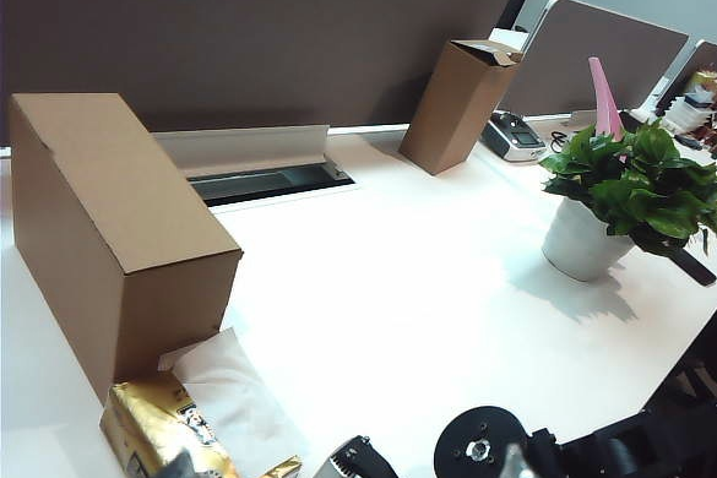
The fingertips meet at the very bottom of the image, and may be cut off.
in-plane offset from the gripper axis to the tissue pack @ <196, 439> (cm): left 15.0, then down 25.3
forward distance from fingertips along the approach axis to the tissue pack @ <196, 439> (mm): 236
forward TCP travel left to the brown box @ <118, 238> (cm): 28.8
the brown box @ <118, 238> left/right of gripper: left
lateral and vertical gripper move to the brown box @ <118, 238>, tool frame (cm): left 19.8, then down 10.7
